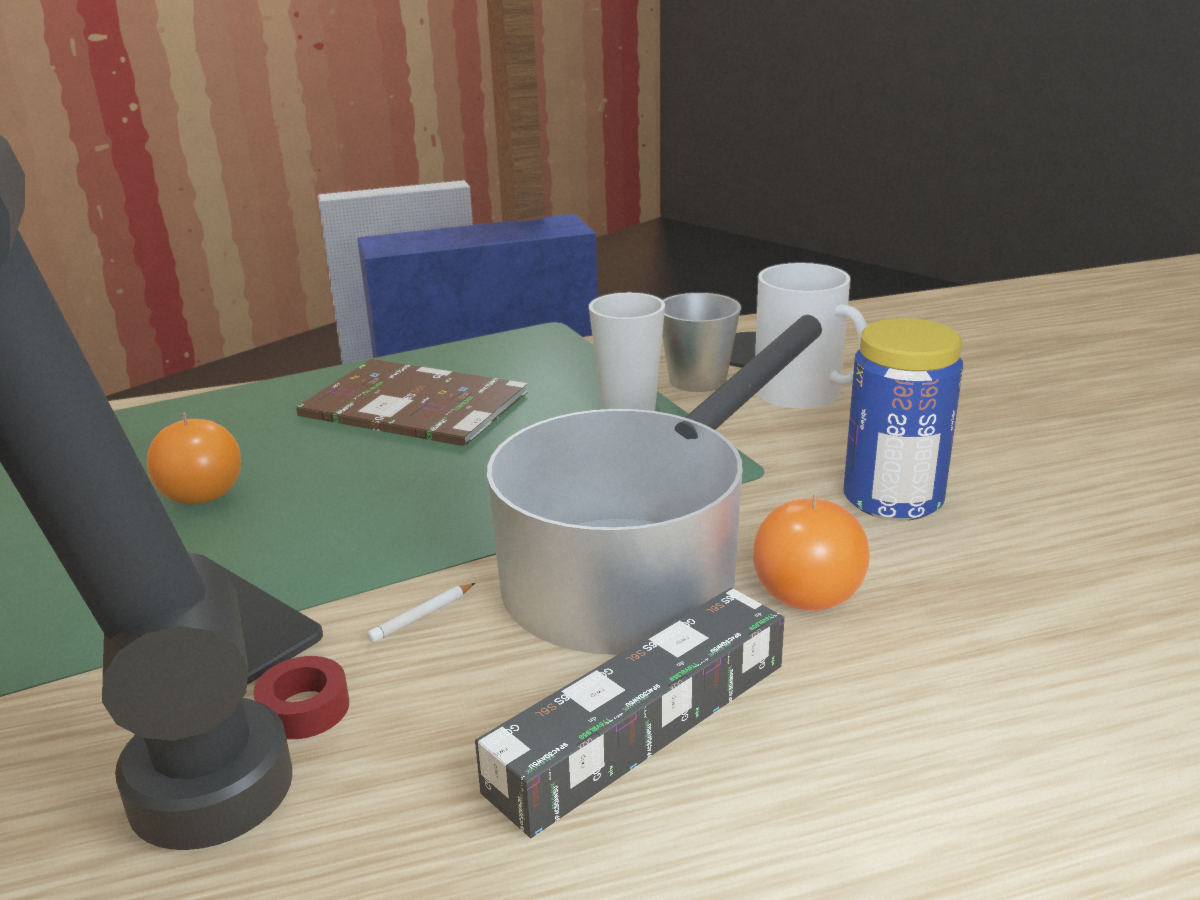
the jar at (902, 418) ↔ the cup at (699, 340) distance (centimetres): 28
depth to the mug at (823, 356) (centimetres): 100
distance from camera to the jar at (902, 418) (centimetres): 79
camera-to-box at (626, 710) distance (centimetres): 59
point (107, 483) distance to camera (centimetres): 49
